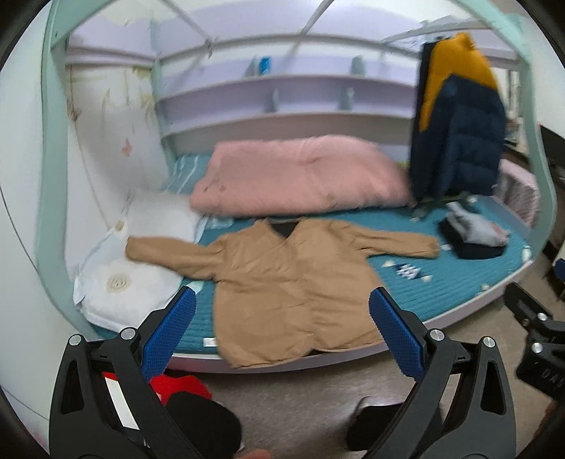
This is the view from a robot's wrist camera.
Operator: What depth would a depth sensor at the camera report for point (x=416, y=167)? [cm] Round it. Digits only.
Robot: 75
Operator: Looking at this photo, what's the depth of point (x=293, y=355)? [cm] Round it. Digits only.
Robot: 44
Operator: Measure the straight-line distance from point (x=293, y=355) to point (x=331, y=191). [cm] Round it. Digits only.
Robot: 64
